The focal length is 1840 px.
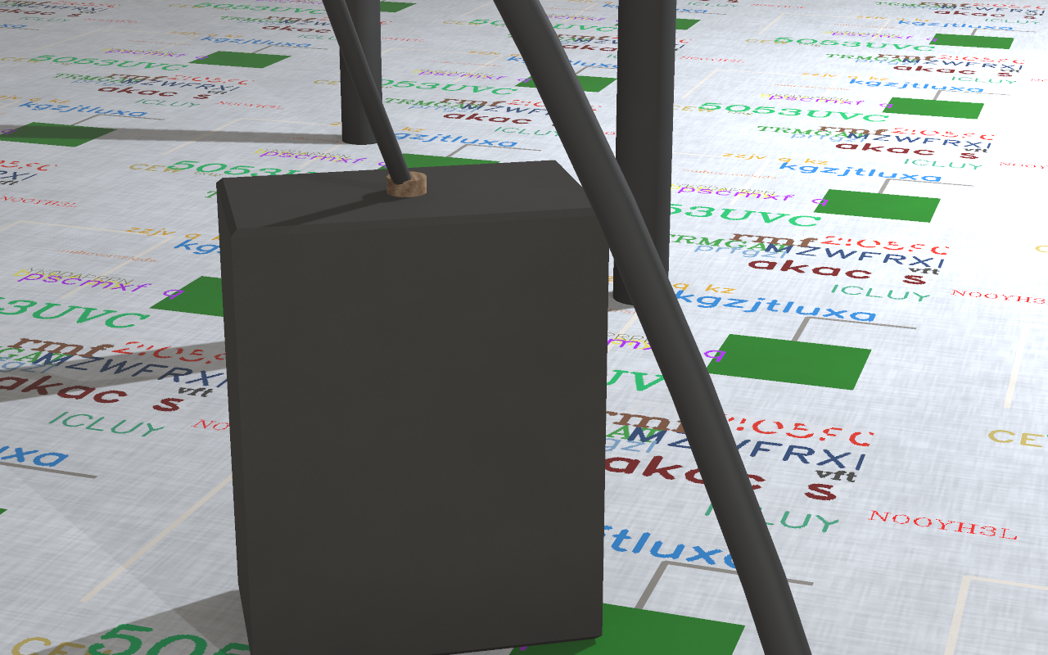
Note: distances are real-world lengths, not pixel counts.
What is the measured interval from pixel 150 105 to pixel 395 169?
846mm

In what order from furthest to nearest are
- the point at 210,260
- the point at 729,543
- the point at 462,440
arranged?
the point at 210,260 > the point at 462,440 > the point at 729,543

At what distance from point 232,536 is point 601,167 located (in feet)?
1.473

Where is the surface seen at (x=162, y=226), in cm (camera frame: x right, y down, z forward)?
(-20.8, -5.8, 105.9)

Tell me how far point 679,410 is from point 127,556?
17.74 inches

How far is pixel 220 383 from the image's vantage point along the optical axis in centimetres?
82.2

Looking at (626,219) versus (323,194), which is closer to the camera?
(626,219)

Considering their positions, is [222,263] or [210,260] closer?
[222,263]

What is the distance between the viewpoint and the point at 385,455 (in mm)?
563

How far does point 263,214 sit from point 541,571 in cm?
14.5

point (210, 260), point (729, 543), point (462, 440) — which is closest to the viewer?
point (729, 543)

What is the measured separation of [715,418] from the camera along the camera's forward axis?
24.3cm

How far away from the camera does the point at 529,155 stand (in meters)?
1.218

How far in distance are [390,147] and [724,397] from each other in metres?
0.298

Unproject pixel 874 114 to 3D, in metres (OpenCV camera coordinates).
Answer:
(0.255, -0.155, 1.338)

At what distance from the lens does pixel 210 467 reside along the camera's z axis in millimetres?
734

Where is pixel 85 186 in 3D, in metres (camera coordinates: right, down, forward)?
(-0.272, -0.088, 1.143)

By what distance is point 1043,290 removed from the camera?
3.118 ft

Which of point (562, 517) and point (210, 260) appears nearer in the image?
point (562, 517)

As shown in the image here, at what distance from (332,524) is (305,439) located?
30 mm

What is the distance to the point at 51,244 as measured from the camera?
102.5cm

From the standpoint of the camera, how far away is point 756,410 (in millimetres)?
793

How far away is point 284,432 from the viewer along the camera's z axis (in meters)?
0.553
